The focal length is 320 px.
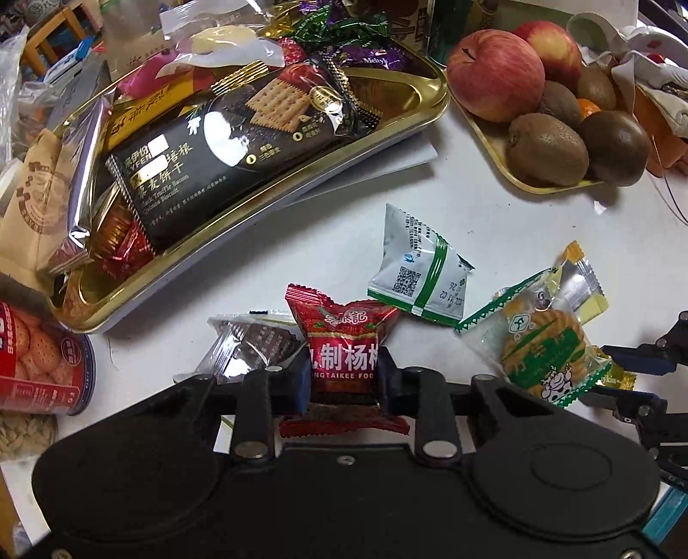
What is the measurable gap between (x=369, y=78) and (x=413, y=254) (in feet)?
0.36

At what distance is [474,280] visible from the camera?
0.19 metres

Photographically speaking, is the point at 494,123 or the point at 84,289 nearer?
the point at 84,289

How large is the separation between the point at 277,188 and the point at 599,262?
0.23m

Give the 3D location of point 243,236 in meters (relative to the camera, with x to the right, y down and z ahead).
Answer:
(-0.069, -0.029, 0.204)

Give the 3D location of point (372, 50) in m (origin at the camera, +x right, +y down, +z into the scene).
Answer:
(0.017, -0.151, 0.171)

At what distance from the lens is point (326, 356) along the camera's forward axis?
0.13 m

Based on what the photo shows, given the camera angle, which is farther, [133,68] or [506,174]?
[133,68]

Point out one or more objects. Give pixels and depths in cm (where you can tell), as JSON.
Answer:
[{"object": "black cracker pack", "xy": [231, 149], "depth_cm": 13.9}, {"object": "red biscuit tin", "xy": [38, 357]}, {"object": "gold tray", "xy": [399, 125], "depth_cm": 16.6}, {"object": "red snack packet", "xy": [342, 333], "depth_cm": 13.8}, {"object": "clear brown-candy packet", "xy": [253, 344]}, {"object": "white-green packet", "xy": [419, 268], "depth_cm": 15.6}]

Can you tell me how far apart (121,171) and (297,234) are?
0.12 metres

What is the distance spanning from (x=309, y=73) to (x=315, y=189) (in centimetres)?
7.0

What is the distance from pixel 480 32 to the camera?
0.564 ft

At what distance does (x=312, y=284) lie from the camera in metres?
0.19

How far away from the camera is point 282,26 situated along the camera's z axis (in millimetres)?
177

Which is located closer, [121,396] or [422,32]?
[121,396]

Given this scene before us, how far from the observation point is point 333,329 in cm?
13.9

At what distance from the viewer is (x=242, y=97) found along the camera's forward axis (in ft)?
0.45

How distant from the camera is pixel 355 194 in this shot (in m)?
0.21
